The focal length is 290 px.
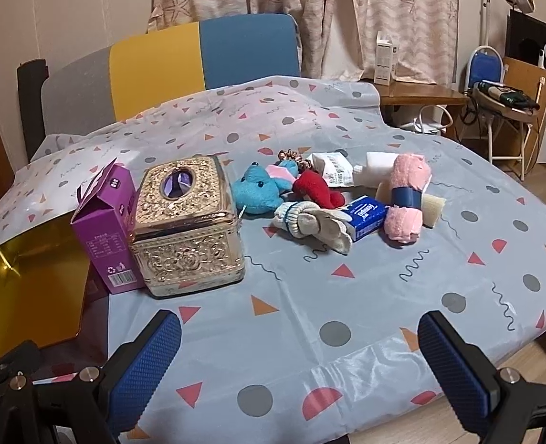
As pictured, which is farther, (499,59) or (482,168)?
(499,59)

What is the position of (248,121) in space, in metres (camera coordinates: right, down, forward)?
(-0.064, -0.256, 0.719)

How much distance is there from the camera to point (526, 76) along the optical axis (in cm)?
123.3

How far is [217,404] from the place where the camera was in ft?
0.72

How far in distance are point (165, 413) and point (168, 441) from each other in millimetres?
28

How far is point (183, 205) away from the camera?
0.30 m

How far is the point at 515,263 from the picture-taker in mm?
302

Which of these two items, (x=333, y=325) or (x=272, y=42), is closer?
(x=333, y=325)

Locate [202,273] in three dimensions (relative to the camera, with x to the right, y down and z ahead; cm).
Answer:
(-7.9, 5.6, 31.6)

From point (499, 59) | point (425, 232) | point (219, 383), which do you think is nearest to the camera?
point (219, 383)

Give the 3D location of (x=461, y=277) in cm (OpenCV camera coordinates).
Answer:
(23.0, 6.9, 30.2)

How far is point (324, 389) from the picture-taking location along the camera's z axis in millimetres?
226

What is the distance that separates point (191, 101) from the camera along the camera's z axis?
964 mm

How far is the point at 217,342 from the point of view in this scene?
27.6cm

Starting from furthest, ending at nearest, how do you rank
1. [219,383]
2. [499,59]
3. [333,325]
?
[499,59], [333,325], [219,383]

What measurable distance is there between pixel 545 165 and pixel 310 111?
2.12 meters

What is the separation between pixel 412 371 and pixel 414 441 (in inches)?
21.79

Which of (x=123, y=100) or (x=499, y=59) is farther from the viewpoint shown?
(x=499, y=59)

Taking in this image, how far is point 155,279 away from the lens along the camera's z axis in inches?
12.08

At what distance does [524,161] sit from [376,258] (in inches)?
77.69

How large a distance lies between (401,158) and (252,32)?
0.93 meters

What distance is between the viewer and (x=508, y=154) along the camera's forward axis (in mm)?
1500

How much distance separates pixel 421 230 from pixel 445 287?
110 millimetres
